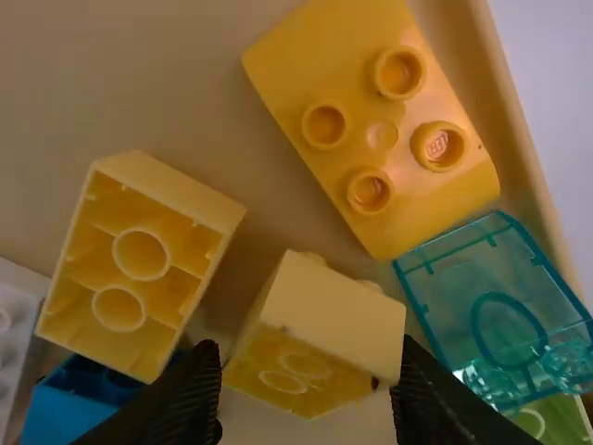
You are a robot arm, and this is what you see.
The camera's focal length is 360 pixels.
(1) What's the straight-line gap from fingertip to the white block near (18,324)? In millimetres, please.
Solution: 85
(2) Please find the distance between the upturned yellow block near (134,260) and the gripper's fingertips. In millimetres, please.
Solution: 49
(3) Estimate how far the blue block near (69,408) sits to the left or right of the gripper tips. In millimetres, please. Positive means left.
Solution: +57
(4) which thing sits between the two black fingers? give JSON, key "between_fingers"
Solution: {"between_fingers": "yellow block"}
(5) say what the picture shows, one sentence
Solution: A gripper's black fingers are around a yellow toy block, with other yellow, blue, teal, green and pale grey blocks around it on a beige surface.
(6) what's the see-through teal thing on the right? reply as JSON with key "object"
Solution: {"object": "transparent toy building block"}
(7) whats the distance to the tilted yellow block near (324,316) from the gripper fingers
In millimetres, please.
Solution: 24
